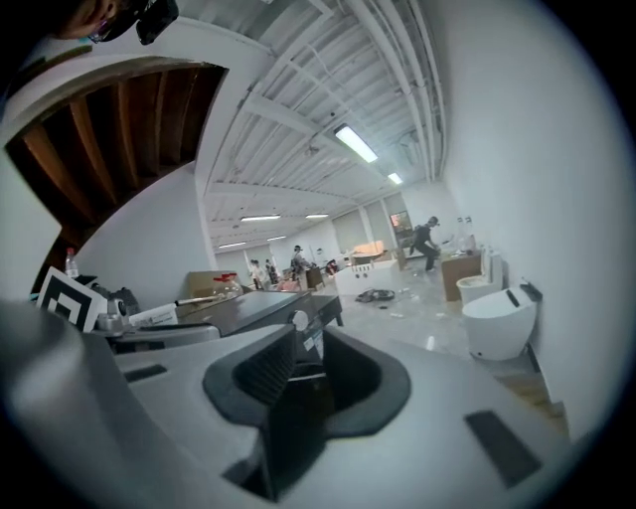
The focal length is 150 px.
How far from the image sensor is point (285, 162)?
232.2cm

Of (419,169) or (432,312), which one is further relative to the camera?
(419,169)

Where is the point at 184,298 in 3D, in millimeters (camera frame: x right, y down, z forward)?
(-1310, 469, 1278)

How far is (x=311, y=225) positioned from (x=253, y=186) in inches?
83.57

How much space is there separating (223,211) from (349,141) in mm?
3117

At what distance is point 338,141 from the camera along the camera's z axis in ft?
6.159

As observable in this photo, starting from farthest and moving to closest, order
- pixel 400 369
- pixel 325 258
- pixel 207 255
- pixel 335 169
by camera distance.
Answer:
1. pixel 325 258
2. pixel 335 169
3. pixel 207 255
4. pixel 400 369

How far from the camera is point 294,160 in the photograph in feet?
7.671

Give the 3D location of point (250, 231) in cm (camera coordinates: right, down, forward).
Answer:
(-168.5, -67.2, 417.2)

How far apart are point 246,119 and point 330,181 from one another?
256.4cm

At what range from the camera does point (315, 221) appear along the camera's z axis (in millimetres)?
4404

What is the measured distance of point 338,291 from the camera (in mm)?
3665

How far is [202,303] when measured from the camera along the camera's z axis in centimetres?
90.4

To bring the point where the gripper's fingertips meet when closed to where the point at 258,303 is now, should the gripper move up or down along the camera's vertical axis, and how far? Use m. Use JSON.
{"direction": "down", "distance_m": 0.141}

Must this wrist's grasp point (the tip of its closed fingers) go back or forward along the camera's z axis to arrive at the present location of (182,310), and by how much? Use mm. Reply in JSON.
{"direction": "forward", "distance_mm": 631}

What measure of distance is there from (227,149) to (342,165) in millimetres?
2209

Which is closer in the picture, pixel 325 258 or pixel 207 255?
pixel 207 255

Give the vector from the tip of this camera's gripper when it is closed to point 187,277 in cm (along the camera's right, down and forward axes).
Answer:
(-130.1, 20.1, 124.1)

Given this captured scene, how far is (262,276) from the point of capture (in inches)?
142.61

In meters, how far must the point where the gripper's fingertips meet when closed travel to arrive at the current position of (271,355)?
0.034

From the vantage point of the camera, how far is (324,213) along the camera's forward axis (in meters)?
4.406

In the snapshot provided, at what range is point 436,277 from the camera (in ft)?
8.430

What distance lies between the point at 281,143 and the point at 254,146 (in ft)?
1.253

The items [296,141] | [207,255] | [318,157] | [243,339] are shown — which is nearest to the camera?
[243,339]

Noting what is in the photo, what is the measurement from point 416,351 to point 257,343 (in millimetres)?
86

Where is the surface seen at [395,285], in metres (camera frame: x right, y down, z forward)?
(1.720, 0.633, 2.729)

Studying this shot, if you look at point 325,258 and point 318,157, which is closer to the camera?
point 318,157
